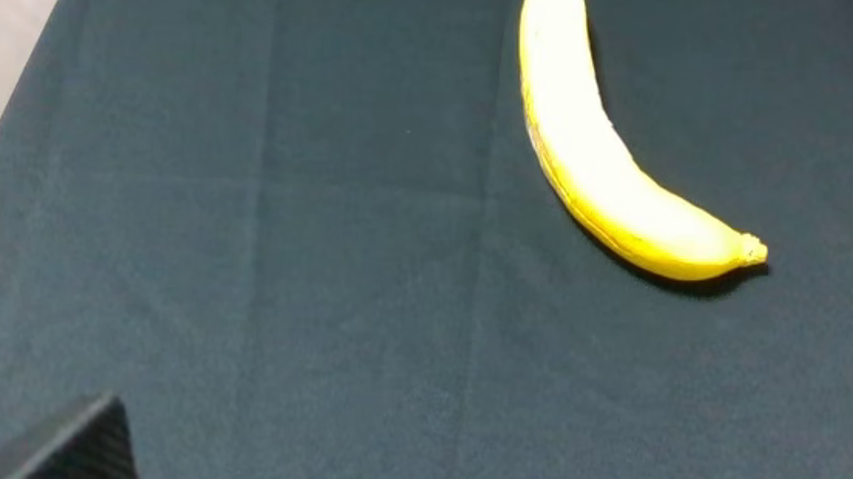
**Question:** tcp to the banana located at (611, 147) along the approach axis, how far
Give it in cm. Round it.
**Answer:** about 27 cm

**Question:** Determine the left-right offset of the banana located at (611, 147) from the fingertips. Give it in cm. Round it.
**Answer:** right: 5 cm

